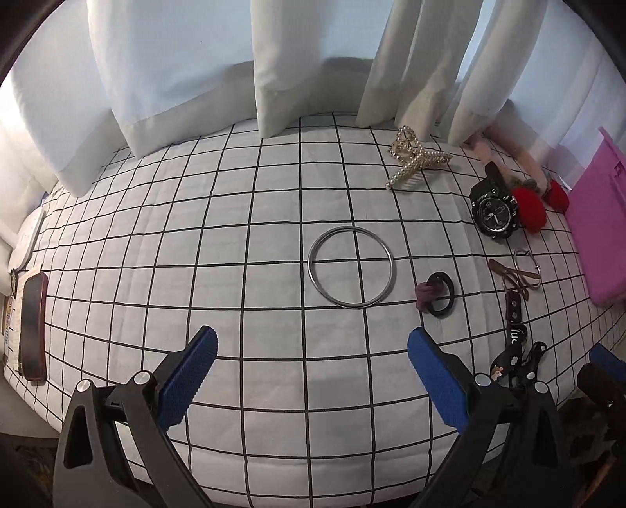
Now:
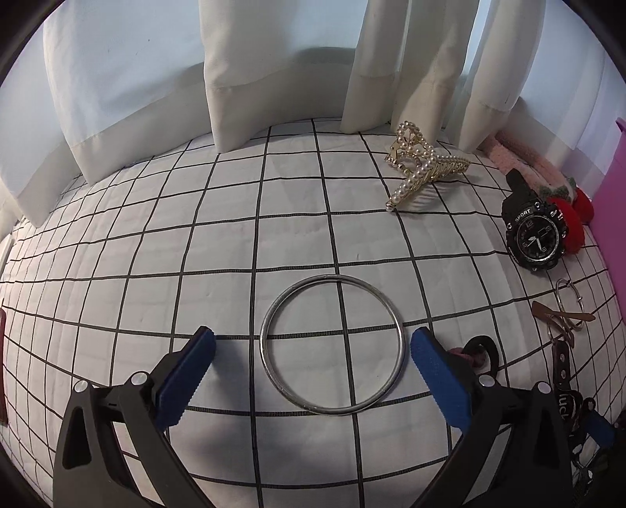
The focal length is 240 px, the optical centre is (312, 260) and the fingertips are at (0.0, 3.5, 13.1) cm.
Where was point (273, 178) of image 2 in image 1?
[308, 162]
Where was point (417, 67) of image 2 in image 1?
[417, 81]
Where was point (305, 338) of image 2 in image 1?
[334, 262]
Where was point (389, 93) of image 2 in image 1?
[394, 97]
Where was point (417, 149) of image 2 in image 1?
[411, 145]
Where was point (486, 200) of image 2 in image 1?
[462, 185]
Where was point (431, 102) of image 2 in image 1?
[426, 108]
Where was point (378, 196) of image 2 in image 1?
[381, 178]
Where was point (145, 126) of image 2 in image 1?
[195, 111]
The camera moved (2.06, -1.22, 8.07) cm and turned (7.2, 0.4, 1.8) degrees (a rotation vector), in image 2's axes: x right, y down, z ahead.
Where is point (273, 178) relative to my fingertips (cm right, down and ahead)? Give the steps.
Same point in image 1: (308, 162)
Lens distortion: small
Corrected for the turn = (308, 162) rotated by (-7.2, -0.4, -1.8) degrees = (304, 196)
Shift in x = 304 − 273 = 31 px
Pixels from centre = 304 − 312 = -8 px
Depth = (focal length × move right − pixels from centre × move ahead) ÷ shift = (240 × 2.06 − (-8) × 8.07) ÷ 31 = (494.4 − (-64.56)) ÷ 31 = 558.96 ÷ 31 = 18.0 cm
Right of the camera ≈ -3.1 cm
Down from the camera ≈ -6.5 cm
Offset = (right, down, depth) − fingertips = (-3.1, -6.5, 18.0) − (0.0, 3.5, 13.1) = (-3.1, -10.0, 4.9) cm
Between the fingers? no
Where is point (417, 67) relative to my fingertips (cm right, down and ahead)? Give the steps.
Same point in image 1: (417, 81)
Lens distortion: large, but it has little effect on this depth
Corrected for the turn = (417, 81) rotated by (-7.2, -0.4, -1.8) degrees = (402, 122)
Shift in y = 122 − 67 = 55 px
Pixels from centre = 122 − 260 = -138 px
Depth = (focal length × move down − pixels from centre × move ahead) ÷ shift = (240 × (-1.22) − (-138) × 8.07) ÷ 55 = (-292.8 − (-1113.66)) ÷ 55 = 820.86 ÷ 55 = 14.9 cm
Right of the camera ≈ 9.5 cm
Down from the camera ≈ -17.6 cm
Offset = (right, down, depth) − fingertips = (9.5, -17.6, 14.9) − (0.0, 3.5, 13.1) = (9.5, -21.1, 1.8) cm
Between the fingers? no
